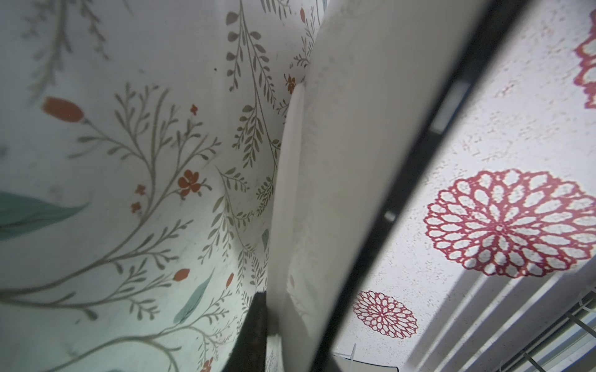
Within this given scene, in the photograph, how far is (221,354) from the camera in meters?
0.170

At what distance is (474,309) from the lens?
17.51 inches

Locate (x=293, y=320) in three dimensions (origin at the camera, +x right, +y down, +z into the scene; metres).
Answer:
(0.004, 0.044, 0.072)

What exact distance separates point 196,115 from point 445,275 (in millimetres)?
564

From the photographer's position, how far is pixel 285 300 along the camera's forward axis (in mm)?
74

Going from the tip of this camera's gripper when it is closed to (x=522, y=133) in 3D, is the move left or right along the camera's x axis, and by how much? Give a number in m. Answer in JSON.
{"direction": "right", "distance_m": 0.338}

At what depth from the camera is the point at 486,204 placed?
13.75 inches

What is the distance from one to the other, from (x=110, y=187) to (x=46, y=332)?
0.158ft

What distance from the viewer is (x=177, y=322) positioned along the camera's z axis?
0.119 metres

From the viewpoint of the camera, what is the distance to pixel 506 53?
265mm

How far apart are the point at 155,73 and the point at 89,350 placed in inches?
4.09

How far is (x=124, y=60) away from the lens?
7.0 cm

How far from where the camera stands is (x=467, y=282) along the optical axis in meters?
0.426

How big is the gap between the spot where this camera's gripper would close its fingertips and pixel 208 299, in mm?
69

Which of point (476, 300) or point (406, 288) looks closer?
point (476, 300)

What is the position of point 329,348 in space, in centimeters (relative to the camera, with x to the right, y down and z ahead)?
(1.5, 4.6, 6.3)

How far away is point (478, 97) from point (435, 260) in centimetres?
30.7

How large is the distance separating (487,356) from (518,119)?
0.509 m

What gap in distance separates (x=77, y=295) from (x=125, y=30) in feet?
0.285

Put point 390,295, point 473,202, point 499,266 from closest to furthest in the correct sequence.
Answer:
1. point 473,202
2. point 499,266
3. point 390,295

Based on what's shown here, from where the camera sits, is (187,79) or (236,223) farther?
(236,223)

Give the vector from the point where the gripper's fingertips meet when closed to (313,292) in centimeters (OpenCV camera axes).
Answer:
(1.4, -1.0, -1.0)

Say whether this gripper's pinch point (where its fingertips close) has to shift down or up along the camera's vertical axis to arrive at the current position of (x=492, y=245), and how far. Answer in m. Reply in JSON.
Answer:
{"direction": "down", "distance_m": 0.051}

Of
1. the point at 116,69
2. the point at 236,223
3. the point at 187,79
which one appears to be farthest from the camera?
the point at 236,223

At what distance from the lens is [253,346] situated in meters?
0.061

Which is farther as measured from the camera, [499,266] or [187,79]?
[499,266]

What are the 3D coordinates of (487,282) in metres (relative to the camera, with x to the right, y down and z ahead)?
(0.404, 0.179, 0.407)
